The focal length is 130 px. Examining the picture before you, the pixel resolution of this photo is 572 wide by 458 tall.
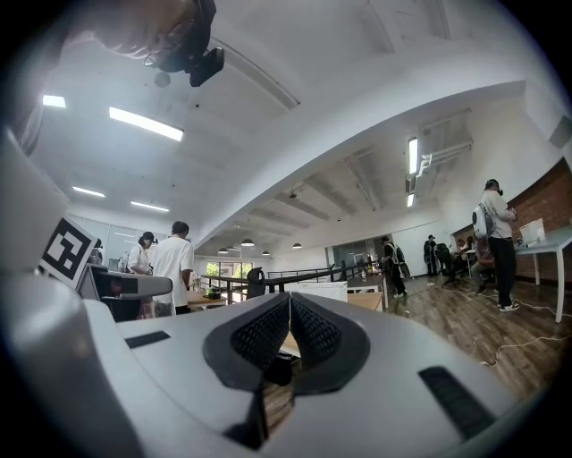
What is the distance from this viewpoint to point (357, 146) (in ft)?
3.674

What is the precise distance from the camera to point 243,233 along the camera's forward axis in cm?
759.3

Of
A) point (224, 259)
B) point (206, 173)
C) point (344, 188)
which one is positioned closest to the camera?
point (206, 173)

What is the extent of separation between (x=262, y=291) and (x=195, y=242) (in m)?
5.013

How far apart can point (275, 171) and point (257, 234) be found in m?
6.517

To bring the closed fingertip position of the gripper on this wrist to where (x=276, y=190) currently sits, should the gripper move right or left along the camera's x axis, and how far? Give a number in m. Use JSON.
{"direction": "left", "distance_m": 0.160}

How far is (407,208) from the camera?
4791mm

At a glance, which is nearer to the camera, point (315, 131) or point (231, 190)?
point (315, 131)

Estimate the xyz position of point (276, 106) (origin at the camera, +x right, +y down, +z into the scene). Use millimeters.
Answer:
(-211, -2089, 1872)

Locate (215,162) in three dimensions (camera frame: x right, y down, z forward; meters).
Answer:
(-1.864, -1.656, 3.026)

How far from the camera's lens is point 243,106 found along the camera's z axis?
1.828 meters

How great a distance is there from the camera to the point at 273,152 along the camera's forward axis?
1904 millimetres

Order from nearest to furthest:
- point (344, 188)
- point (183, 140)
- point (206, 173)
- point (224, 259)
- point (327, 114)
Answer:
point (327, 114), point (183, 140), point (206, 173), point (344, 188), point (224, 259)

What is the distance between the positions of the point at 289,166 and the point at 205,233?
3.576 meters

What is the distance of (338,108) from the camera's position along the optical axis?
1.179 meters

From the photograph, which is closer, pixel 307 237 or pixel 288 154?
pixel 288 154

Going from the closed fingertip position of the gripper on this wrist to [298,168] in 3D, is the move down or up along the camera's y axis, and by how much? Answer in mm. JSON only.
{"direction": "up", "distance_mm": 703}

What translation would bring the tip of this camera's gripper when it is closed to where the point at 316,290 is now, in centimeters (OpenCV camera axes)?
(22.3, 43.4, 87.3)

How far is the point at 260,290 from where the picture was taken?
3.852 feet

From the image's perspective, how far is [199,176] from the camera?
3422 millimetres

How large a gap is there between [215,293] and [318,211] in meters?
5.767

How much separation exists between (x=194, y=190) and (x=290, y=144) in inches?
158.49

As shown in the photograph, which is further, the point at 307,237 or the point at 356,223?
the point at 307,237

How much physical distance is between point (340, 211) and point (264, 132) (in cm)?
537.1

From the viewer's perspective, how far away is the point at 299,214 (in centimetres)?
661.5

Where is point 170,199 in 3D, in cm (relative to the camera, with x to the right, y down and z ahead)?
(-466.3, -107.3, 427.8)

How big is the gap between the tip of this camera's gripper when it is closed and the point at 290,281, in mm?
1724
